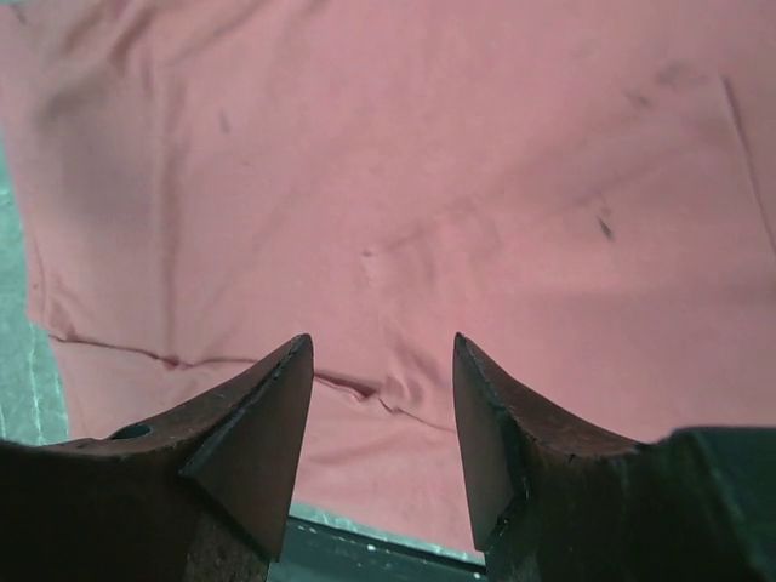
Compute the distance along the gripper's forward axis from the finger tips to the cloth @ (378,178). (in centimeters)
13.6 centimeters

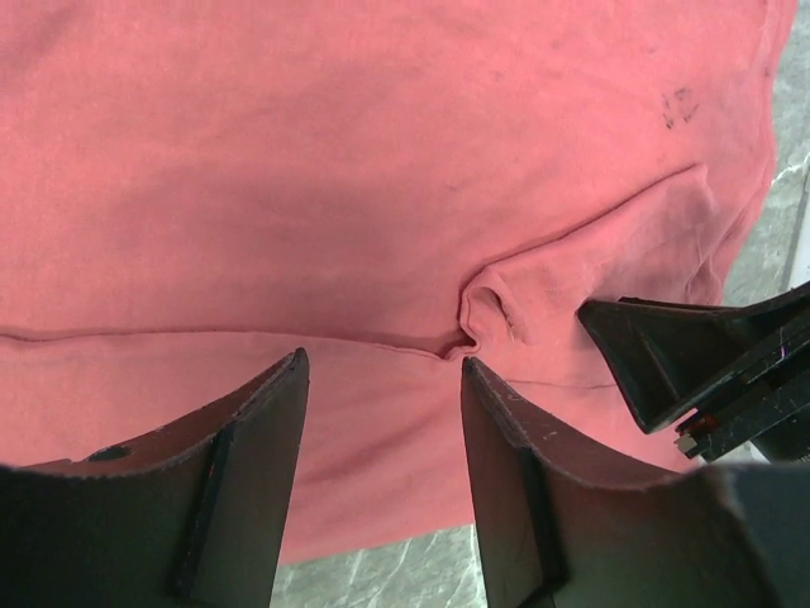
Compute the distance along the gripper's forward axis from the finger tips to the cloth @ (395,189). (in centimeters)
9.9 centimeters

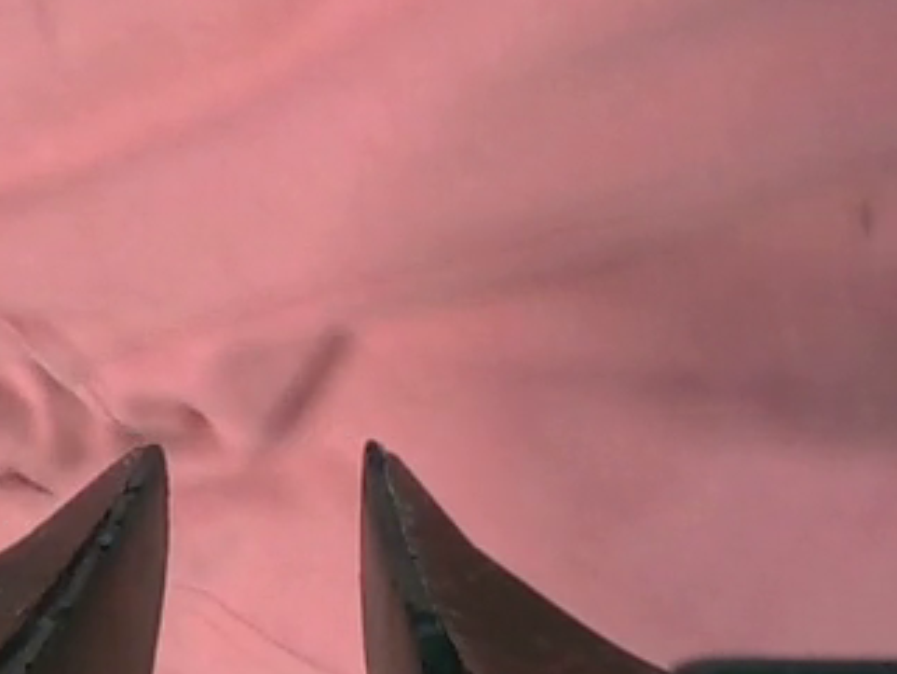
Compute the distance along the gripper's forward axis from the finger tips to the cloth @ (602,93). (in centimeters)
6.6 centimeters

